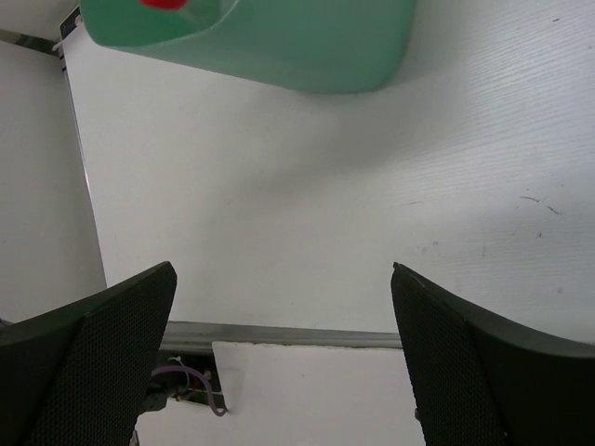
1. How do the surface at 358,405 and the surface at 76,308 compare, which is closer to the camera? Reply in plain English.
Closer: the surface at 76,308
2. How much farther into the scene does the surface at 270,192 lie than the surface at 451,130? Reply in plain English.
It's 6.1 in deeper.
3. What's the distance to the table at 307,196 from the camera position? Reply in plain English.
Close to 19.7 in.
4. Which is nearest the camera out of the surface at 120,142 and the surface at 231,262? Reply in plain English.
Going with the surface at 231,262.
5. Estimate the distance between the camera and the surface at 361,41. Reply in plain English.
Estimated at 12.8 in.
